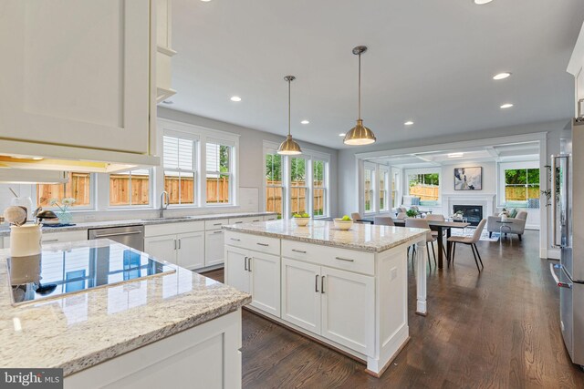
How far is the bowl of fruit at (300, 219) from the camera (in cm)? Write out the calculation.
Opposite edges: (293, 218), (310, 218)
Physical size ≈ 19.1 cm
Apparent size = 310 - 293 = 17 px
Focal length ≈ 270 px
Distance from the camera = focal length * physical size / apparent size = 270 * 19.1 / 17 = 303.4 cm
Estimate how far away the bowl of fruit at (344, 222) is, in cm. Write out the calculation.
Opposite edges: (333, 222), (353, 222)
Physical size ≈ 19.1 cm
Apparent size = 353 - 333 = 20 px
Distance from the camera = focal length * physical size / apparent size = 270 * 19.1 / 20 = 257.9 cm
